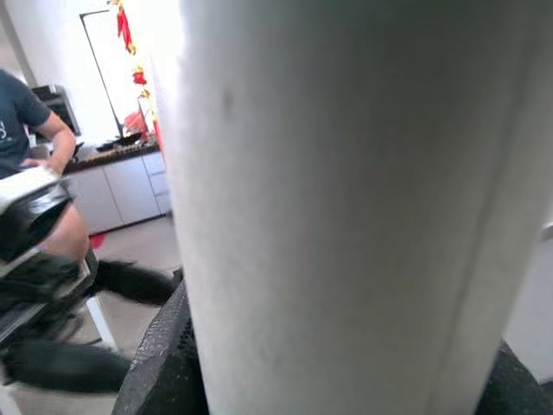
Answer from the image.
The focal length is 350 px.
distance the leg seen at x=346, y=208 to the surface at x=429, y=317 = 2.3 centimetres
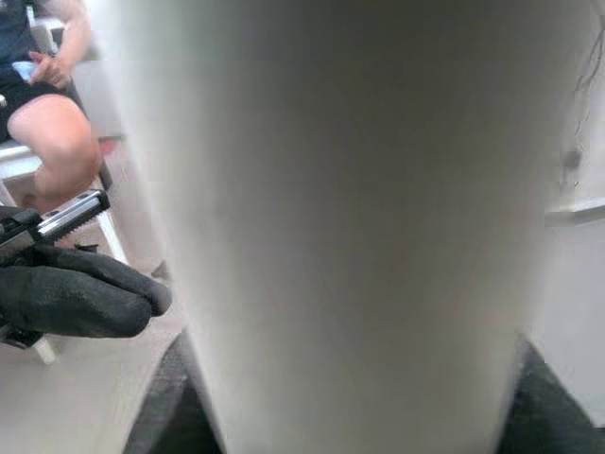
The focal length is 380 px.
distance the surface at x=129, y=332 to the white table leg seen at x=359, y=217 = 15.2 centimetres
